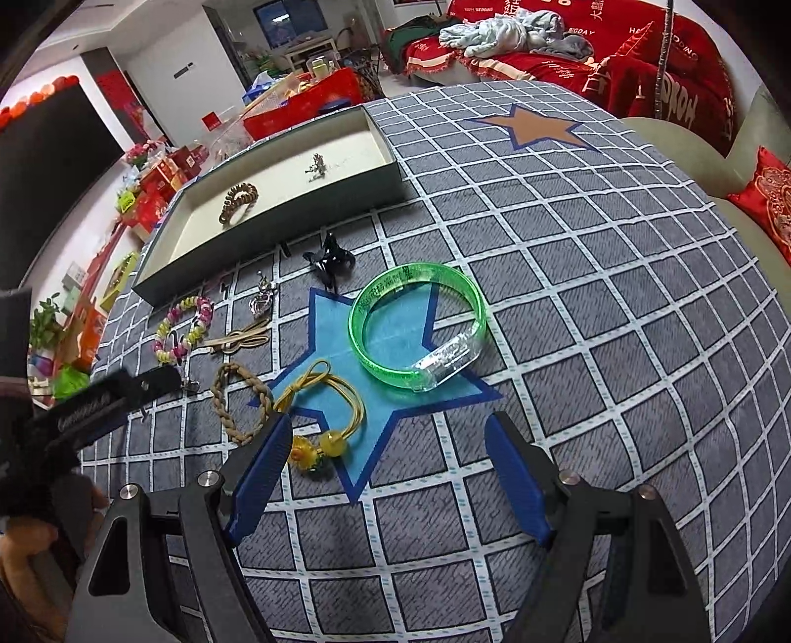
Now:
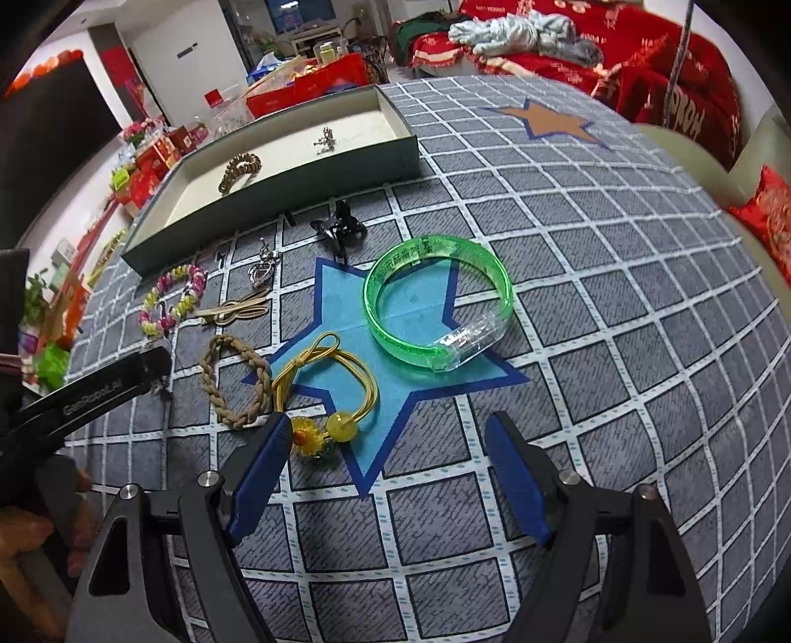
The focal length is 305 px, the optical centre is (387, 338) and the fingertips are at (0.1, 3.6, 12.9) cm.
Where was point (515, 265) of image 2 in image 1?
[493, 285]
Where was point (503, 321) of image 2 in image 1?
[477, 342]
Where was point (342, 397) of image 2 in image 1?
[334, 417]
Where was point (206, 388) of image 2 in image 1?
[217, 411]
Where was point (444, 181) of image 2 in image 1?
[427, 203]
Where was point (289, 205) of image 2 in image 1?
[284, 235]
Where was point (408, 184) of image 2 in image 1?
[393, 209]
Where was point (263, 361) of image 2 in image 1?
[265, 387]
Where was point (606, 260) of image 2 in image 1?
[586, 271]
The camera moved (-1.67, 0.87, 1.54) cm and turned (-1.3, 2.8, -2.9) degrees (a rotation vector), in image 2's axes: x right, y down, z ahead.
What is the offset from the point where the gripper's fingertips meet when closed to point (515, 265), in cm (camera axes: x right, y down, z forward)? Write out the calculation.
Same point in image 1: (493, 285)
Lens distortion: too large to triangulate
Depth by eye ≈ 15.9 cm
Right of the camera ≈ 7.3 cm
Down from the camera ≈ -4.1 cm
Offset = (right, down, depth) − fingertips = (7.3, -4.1, 15.9) − (0.1, 3.6, 12.9) = (7.2, -7.7, 3.0) cm
Between the fingers? no
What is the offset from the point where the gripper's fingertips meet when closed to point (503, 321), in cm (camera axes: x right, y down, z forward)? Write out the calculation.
Same point in image 1: (477, 342)
Lens distortion: too large to triangulate
Depth by eye ≈ 13.0 cm
Right of the camera ≈ 5.2 cm
Down from the camera ≈ -0.8 cm
Offset = (right, down, depth) − fingertips = (5.2, -0.8, 13.0) − (0.1, 3.6, 12.9) = (5.1, -4.4, 0.1) cm
Between the fingers? no
